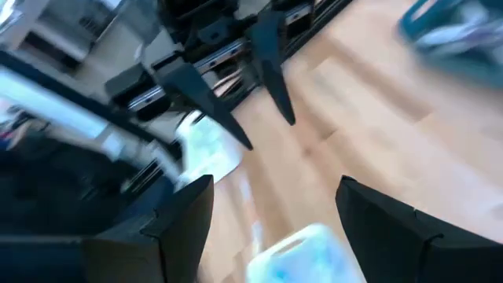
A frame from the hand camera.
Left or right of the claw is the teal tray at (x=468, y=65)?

Right.

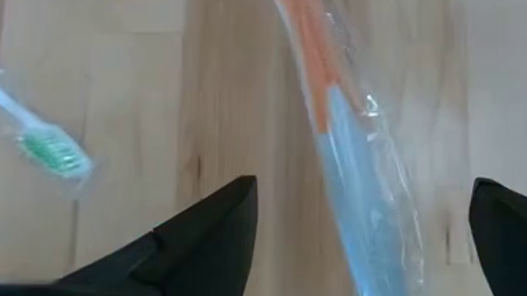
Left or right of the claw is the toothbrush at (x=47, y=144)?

Left.

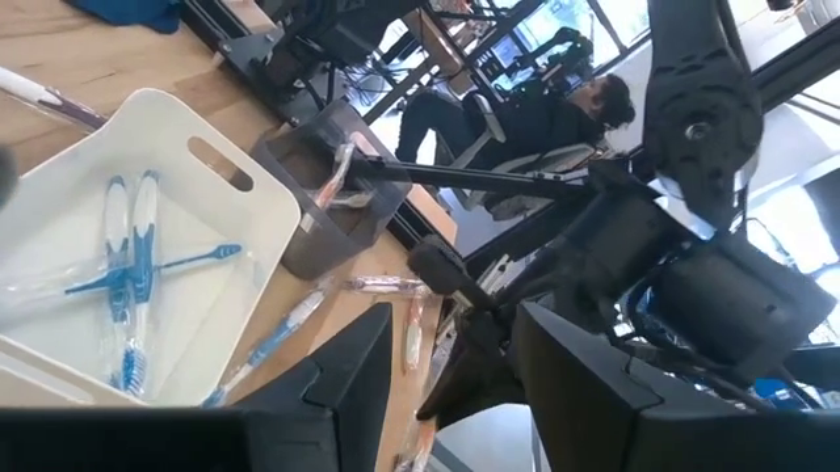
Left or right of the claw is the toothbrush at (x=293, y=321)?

Left.

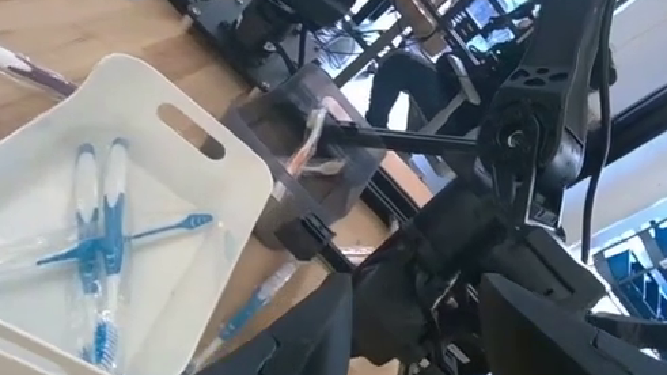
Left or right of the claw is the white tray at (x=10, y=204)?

Left.

